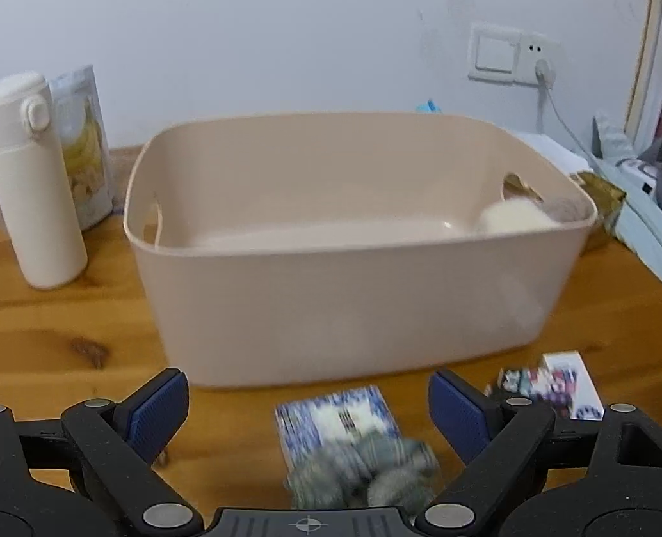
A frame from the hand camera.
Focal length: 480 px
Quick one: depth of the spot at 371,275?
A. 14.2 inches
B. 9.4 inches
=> B
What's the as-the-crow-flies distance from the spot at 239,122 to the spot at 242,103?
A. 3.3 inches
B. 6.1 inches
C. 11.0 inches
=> C
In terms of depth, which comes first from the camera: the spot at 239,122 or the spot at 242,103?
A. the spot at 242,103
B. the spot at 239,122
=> B
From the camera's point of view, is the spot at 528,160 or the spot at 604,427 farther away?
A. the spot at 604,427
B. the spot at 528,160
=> B
